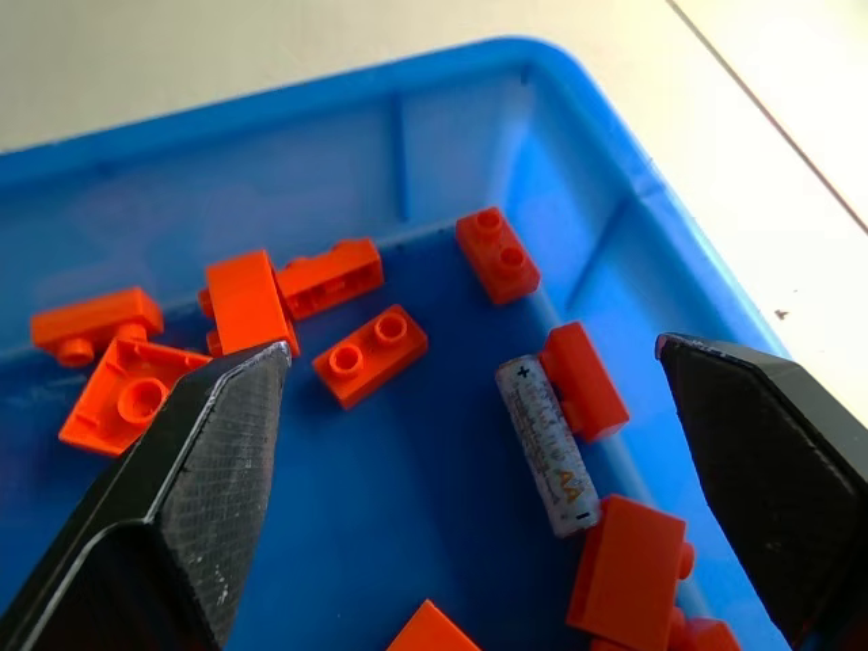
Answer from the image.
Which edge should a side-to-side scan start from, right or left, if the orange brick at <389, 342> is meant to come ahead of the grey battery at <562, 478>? Left
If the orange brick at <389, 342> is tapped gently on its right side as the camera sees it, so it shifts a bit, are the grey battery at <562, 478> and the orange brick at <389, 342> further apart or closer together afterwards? Further apart
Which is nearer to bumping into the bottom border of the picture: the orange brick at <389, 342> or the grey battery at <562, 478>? The grey battery
